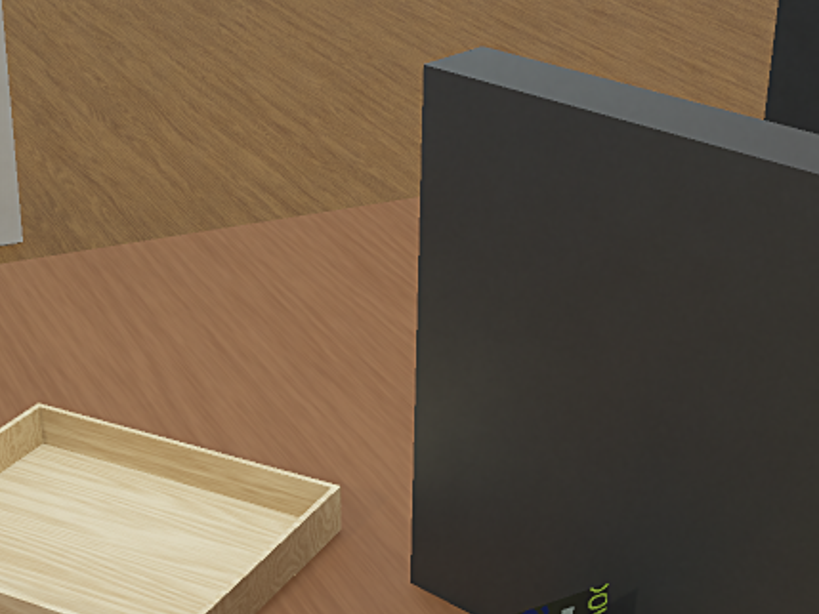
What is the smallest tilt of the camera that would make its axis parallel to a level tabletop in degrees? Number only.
25
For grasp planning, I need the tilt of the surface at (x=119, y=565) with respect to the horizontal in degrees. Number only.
0
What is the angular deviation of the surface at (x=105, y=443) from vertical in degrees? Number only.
0
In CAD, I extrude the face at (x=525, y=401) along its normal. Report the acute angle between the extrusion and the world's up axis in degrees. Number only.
90
